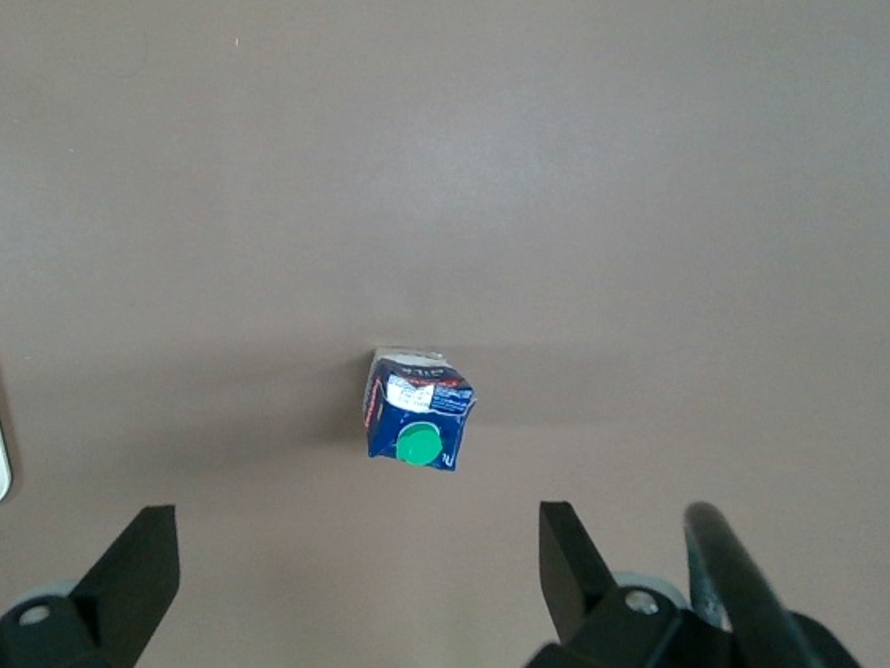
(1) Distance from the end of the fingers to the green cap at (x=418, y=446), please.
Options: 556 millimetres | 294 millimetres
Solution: 294 millimetres
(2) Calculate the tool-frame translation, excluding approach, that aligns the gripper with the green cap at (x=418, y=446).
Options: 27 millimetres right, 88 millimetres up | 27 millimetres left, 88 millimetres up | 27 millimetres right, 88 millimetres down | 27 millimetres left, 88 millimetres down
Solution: 27 millimetres right, 88 millimetres down
